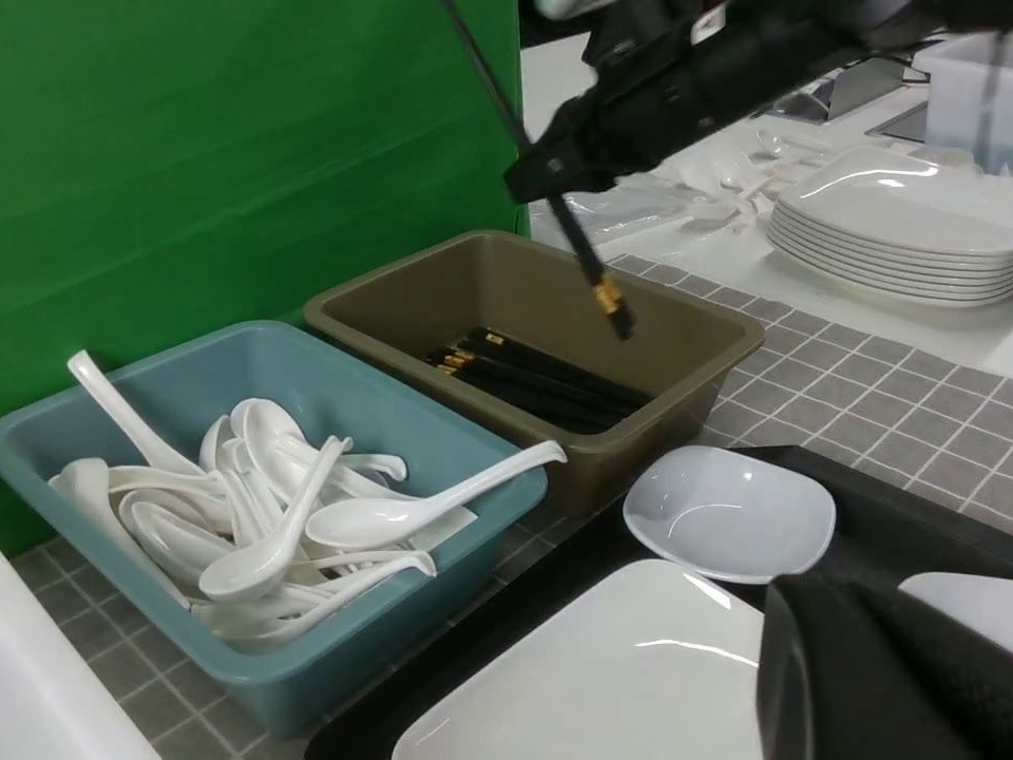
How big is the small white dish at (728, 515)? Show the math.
Actual size ~ 13.2 cm
Edges: (632, 487), (828, 547)
Size in pixels = sqrt((828 - 632)**2 + (547 - 487)**2) = 205 px
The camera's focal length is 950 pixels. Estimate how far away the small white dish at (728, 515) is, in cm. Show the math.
Distance = focal length * actual size / size in pixels = 950 * 13.2 / 205 = 61.2 cm
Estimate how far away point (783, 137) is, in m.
1.43
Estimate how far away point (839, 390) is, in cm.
82.2
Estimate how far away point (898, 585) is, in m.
0.62
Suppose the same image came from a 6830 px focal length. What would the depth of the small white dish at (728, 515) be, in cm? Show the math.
Distance = focal length * actual size / size in pixels = 6830 * 13.2 / 205 = 439.8 cm
